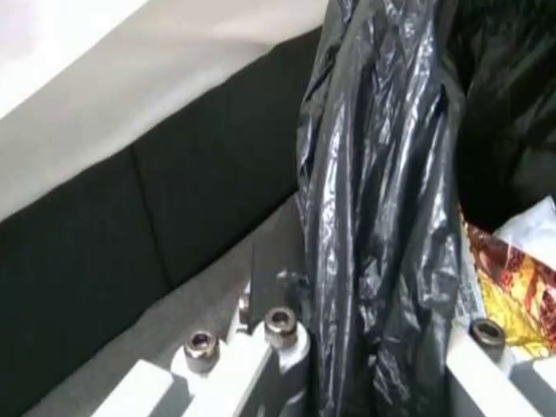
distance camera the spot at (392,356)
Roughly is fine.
10 cm

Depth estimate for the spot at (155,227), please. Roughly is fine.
27 cm

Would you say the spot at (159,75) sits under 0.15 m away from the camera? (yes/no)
No

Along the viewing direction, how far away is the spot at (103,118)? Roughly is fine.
20 cm

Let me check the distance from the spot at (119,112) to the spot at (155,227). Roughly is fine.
9 cm

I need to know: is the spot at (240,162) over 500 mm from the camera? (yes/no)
No

